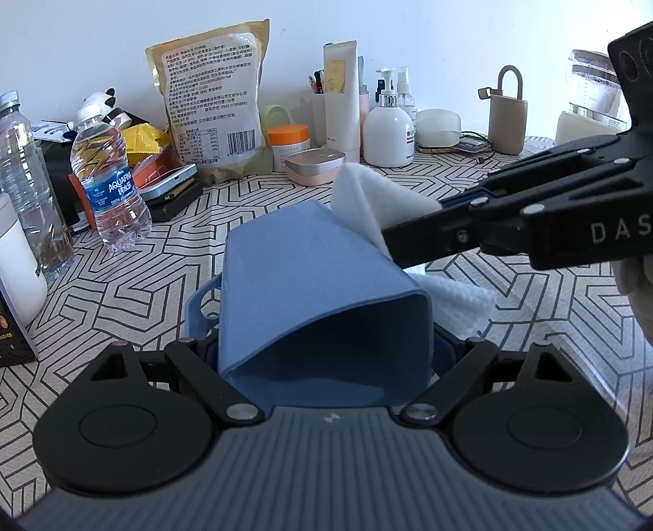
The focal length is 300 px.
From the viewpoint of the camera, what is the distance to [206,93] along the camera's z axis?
342mm

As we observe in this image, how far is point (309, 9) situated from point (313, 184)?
0.35 meters

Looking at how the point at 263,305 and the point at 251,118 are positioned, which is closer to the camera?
the point at 263,305

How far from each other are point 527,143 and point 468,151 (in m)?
0.27

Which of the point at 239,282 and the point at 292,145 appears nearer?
the point at 239,282

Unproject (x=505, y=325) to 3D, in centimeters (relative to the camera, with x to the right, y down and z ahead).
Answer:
(11.1, 4.4, 16.7)

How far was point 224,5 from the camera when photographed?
36.5 centimetres

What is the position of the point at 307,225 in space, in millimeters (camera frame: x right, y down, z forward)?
(-10, -14, 138)

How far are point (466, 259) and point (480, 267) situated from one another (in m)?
0.01

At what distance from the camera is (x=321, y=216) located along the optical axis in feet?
0.47

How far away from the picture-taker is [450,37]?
1.590ft

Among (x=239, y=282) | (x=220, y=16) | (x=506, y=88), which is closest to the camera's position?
(x=239, y=282)

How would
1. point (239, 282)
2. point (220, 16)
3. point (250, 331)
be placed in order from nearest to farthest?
point (250, 331)
point (239, 282)
point (220, 16)

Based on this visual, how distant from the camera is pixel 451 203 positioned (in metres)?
0.12

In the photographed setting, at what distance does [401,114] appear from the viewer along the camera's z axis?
0.39 m

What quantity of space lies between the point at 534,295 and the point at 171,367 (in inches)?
8.84

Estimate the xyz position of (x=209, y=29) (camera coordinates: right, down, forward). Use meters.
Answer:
(-0.206, -0.384, 0.383)

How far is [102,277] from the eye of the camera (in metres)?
0.23

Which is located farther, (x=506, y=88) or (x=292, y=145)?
(x=506, y=88)

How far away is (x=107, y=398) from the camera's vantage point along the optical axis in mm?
54

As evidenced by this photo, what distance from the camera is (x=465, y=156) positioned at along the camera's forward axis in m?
0.45

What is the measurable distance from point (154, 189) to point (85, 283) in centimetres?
13.6

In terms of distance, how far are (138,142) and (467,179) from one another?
431 mm
